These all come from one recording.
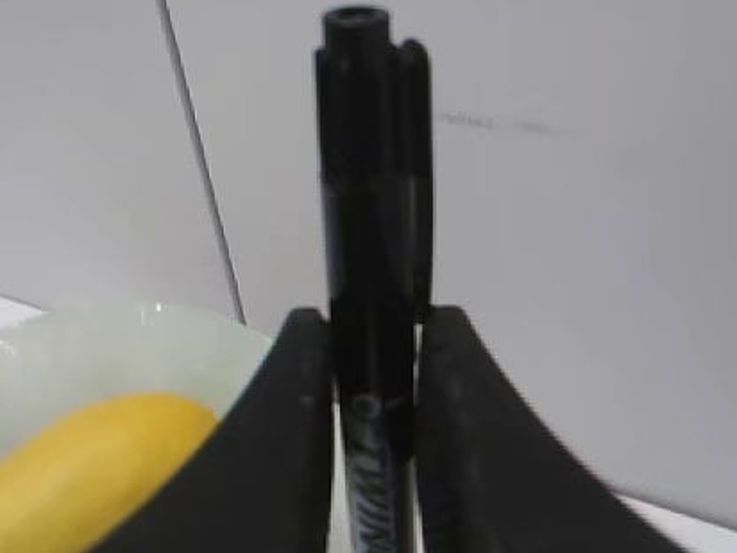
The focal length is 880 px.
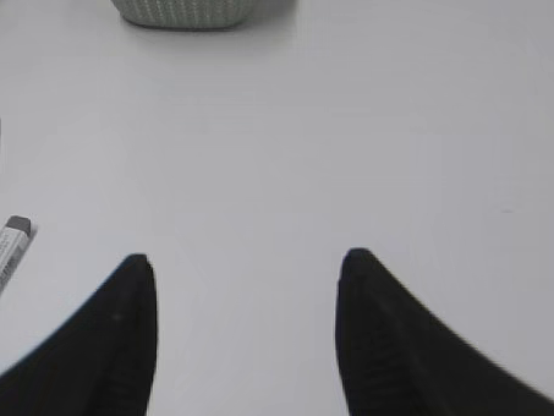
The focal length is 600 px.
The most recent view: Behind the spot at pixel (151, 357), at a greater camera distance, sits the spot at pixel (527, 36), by 0.409 m.
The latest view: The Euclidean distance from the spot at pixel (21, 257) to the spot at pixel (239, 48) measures 0.248 m.
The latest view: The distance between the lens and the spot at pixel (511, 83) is 0.489 m.
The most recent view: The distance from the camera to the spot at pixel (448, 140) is 0.455 m.
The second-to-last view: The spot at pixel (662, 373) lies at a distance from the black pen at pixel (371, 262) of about 0.244 m.
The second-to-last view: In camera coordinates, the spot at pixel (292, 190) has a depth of 0.358 m.
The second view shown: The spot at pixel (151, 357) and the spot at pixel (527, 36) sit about 0.506 m from each other.
